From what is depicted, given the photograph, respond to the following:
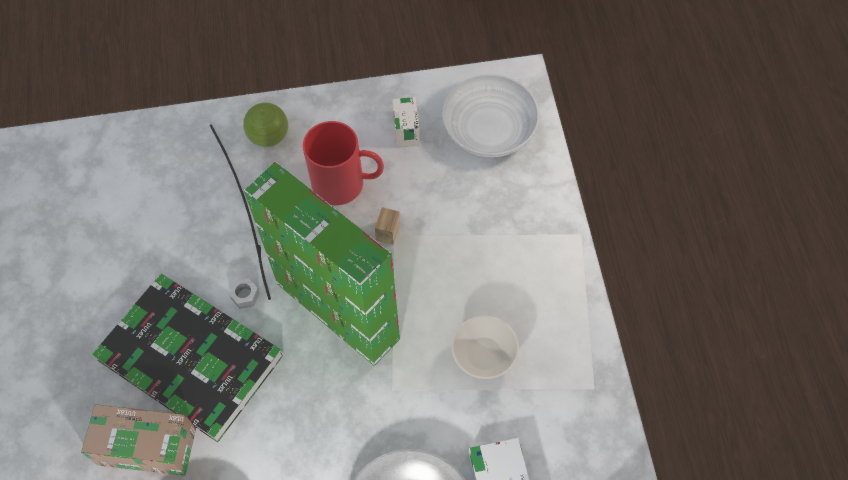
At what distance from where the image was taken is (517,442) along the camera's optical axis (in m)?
1.342

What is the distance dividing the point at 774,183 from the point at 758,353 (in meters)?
0.447

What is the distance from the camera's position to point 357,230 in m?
1.201

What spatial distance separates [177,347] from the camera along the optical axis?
1.415 meters

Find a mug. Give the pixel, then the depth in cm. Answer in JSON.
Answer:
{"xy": [334, 151], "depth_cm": 155.9}

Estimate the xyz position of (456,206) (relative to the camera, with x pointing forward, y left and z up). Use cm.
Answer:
(154.6, -5.2, 5.4)

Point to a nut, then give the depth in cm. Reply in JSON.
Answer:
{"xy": [248, 299], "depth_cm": 145.5}

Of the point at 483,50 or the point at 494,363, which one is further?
the point at 483,50

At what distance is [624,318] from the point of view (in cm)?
217.8

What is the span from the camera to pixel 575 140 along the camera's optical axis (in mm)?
2397

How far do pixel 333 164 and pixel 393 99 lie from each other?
0.144m

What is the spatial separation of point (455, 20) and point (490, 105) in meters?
1.011

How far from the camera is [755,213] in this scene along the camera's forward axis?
229.6 centimetres

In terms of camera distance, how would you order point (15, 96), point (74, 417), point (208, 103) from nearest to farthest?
point (74, 417) → point (208, 103) → point (15, 96)

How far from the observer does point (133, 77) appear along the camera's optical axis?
8.213ft

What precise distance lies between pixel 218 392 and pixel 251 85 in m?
1.272

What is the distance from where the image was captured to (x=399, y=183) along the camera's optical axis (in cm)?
156.7

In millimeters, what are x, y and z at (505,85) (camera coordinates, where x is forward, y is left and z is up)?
(1619, -136, 258)

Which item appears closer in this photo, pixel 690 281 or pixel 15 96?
pixel 690 281
